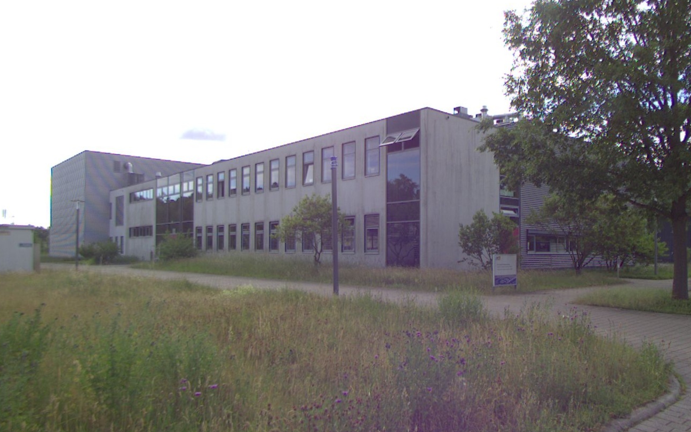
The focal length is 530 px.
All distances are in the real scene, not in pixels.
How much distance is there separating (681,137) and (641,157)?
4.36 feet

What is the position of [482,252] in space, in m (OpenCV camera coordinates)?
(5.99, 1.52, 22.89)

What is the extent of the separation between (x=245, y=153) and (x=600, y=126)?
2826cm

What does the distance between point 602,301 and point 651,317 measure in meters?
2.06

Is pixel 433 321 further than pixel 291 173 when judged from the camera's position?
No

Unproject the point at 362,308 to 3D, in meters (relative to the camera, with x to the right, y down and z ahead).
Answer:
(0.32, 1.69, 10.04)

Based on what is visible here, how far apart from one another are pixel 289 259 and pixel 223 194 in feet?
49.6

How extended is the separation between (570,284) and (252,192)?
2409 centimetres

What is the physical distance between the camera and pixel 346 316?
30.7 feet

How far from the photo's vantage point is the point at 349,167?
104 feet

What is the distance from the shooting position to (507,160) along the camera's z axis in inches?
616

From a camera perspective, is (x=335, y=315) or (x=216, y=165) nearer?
(x=335, y=315)

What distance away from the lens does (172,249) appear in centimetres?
3890

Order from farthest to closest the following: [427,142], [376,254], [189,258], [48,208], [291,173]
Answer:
[48,208]
[291,173]
[189,258]
[376,254]
[427,142]

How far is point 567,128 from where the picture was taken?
14.3 meters

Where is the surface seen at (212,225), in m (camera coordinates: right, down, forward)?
(-10.45, 0.77, 42.10)

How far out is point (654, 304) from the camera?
12.6m

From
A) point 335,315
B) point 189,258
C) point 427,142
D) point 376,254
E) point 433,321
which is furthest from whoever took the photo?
point 189,258

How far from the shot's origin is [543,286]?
58.3 feet

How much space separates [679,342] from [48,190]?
81060 millimetres

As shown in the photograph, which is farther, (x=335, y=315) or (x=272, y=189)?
(x=272, y=189)

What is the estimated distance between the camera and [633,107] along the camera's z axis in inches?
445

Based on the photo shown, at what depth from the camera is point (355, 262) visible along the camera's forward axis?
2570 centimetres
